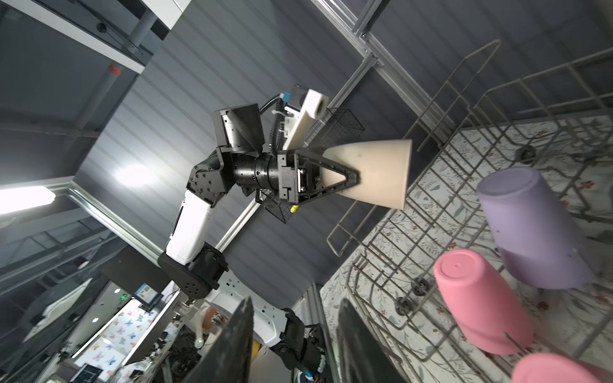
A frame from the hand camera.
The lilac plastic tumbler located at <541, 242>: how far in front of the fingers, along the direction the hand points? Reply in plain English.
The remaining forward travel before the fingers are even with the lilac plastic tumbler located at <541, 242> is 0.130 m.
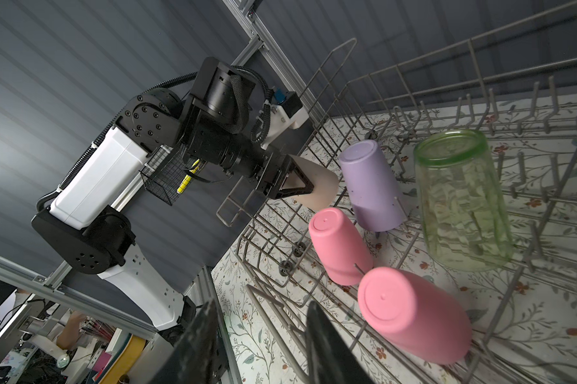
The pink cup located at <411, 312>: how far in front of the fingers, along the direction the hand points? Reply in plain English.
The remaining forward travel before the fingers are even with the pink cup located at <411, 312> is 0.066 m.
